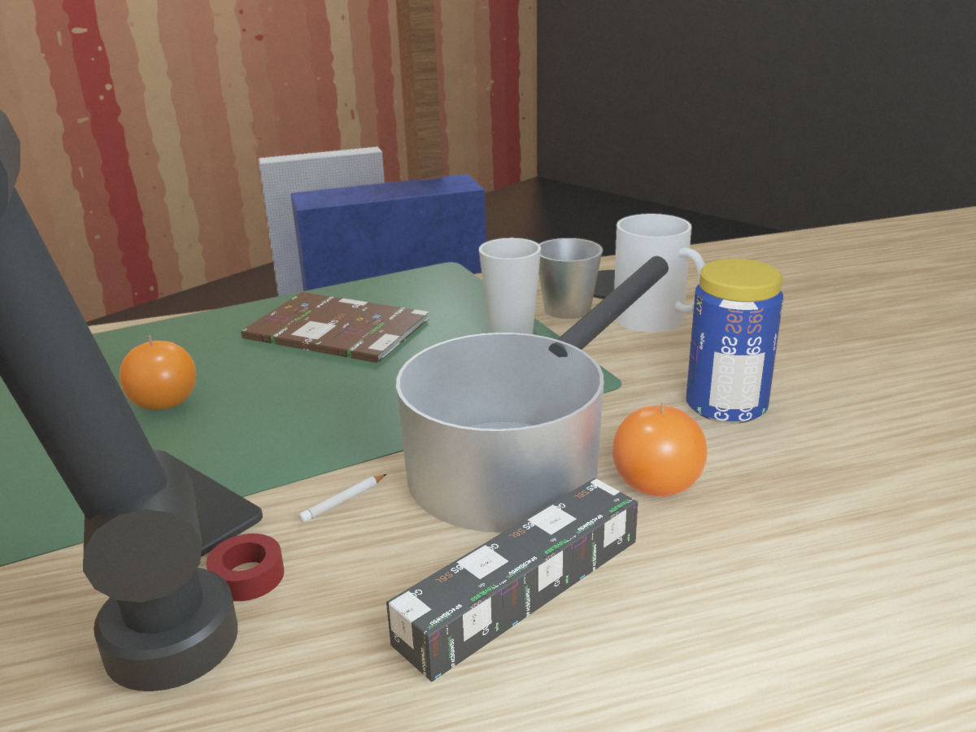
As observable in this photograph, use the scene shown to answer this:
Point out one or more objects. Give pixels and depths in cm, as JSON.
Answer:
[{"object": "mug", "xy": [669, 289], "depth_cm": 99.8}, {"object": "box", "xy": [509, 577], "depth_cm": 59.3}]

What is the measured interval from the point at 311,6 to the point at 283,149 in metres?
0.599

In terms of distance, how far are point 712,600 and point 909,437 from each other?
1.001 ft

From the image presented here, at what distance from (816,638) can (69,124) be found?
327.2 cm

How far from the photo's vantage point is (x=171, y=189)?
3523 millimetres

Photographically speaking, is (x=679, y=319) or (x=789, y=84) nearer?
(x=679, y=319)

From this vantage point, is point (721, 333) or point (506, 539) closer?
point (506, 539)

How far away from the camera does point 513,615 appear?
60.3cm

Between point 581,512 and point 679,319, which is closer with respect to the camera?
point 581,512

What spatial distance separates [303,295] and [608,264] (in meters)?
0.412

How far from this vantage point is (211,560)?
65.0 centimetres

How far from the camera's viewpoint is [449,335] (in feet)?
3.355

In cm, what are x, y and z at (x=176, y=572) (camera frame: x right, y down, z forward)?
(-18.8, 12.5, 53.7)

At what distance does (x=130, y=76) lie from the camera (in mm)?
3276

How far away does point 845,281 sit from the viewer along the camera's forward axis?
1.139 m

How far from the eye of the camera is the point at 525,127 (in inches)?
193.39

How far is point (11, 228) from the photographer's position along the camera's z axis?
1.446 ft

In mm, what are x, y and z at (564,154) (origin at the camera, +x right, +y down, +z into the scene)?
(426, -1174, 4911)
